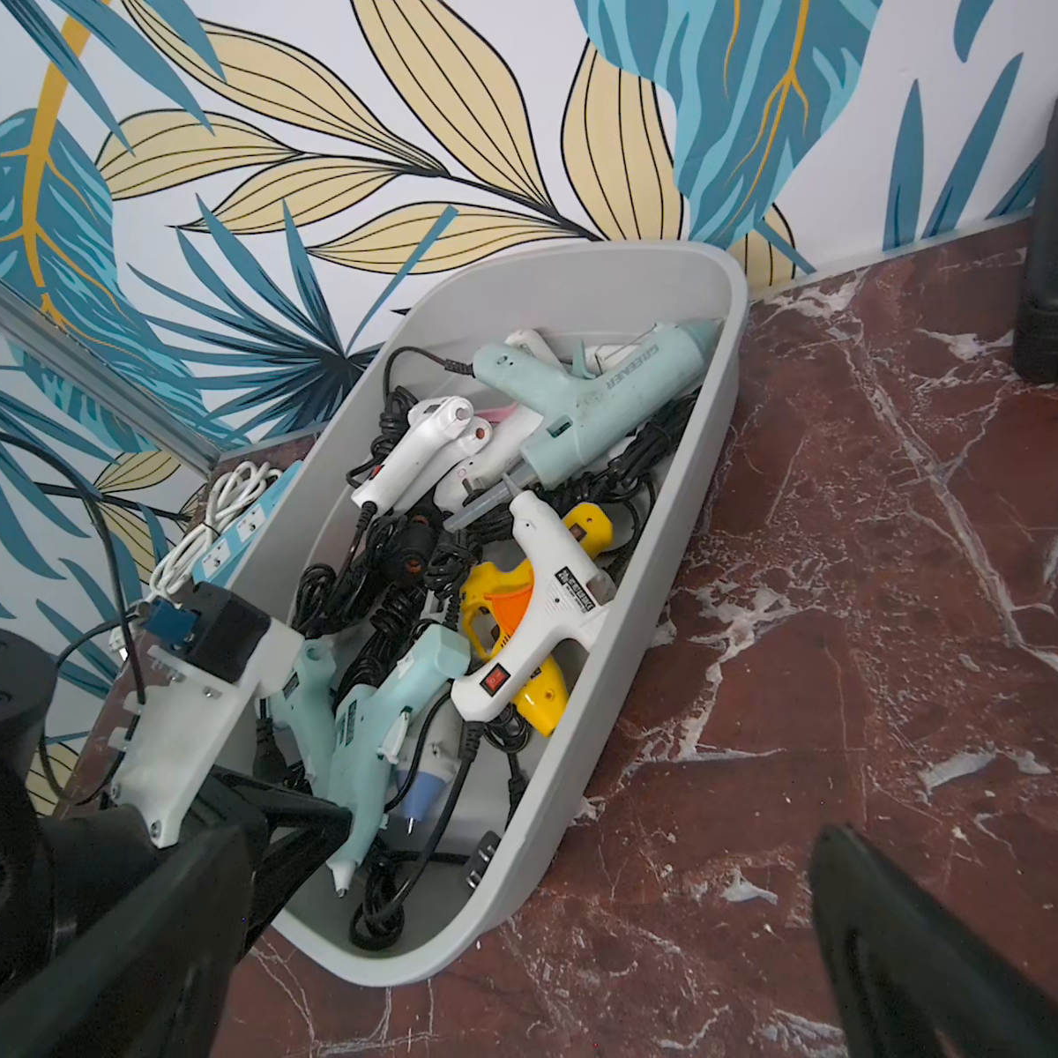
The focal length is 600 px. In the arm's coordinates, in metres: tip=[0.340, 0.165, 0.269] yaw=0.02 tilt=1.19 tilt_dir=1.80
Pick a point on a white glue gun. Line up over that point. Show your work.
White glue gun: at (569, 585)
Where the gripper would land: (777, 977)
Gap right in the picture ≈ -0.063 m
Gap up in the picture ≈ 0.171 m
Picture right, in the arm's axes = (cos(yaw), sin(yaw)) = (cos(0.02), sin(0.02)) = (1.000, 0.020)
Picture up, in the arm's axes = (-sin(yaw), cos(yaw)) = (-0.020, 1.000)
Move = gap right · picture right + gap up · picture up = -0.063 · (1.000, 0.020) + 0.171 · (-0.020, 1.000) = (-0.066, 0.170) m
Target = tip + move = (0.340, 0.165) + (-0.066, 0.170) = (0.274, 0.335) m
Length of the move = √((-0.066)² + 0.170²) = 0.182 m
Lined up before moving (within 0.02 m)? 0.182 ≥ 0.02, so no
